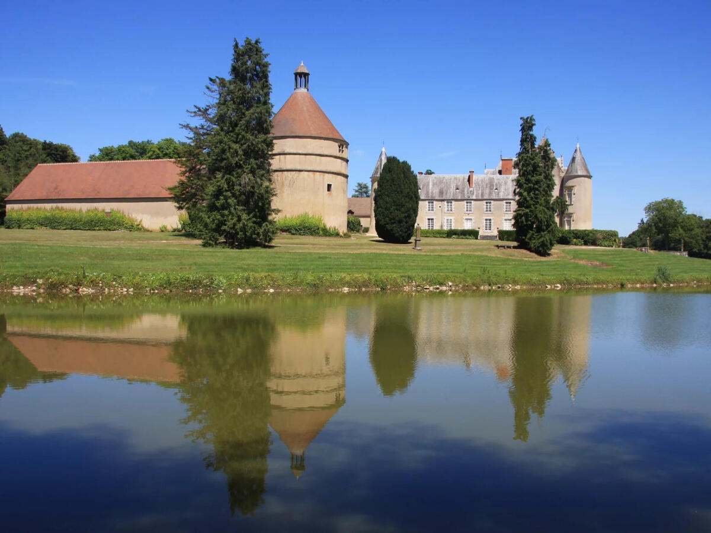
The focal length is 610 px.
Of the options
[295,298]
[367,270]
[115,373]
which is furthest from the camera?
[367,270]

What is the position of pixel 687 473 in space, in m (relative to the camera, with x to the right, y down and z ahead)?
(3.28, 2.05, 6.05)

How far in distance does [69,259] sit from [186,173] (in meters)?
14.7

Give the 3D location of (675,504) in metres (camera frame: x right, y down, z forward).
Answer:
(2.82, 2.10, 5.39)

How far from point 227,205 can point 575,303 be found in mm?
18809

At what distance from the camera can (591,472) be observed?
19.9 feet

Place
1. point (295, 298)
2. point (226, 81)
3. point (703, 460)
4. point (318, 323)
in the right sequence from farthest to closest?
point (226, 81) > point (295, 298) > point (318, 323) > point (703, 460)

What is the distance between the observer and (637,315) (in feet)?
60.4

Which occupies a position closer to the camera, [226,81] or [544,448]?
[544,448]

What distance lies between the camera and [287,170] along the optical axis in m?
40.3

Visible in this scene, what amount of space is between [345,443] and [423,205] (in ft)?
192

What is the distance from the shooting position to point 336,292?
949 inches

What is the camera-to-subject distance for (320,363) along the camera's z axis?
10906mm

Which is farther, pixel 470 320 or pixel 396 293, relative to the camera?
pixel 396 293

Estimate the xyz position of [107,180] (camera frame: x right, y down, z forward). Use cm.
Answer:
(-1870, -650, 4612)

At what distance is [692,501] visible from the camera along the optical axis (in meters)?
5.45

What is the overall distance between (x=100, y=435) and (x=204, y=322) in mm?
8371

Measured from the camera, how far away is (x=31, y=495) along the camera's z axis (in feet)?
17.7

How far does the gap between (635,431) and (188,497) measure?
5.22 metres

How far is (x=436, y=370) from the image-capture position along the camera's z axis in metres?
10.5

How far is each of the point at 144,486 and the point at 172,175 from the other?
1668 inches

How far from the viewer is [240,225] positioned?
32.0 meters

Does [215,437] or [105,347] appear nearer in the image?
[215,437]
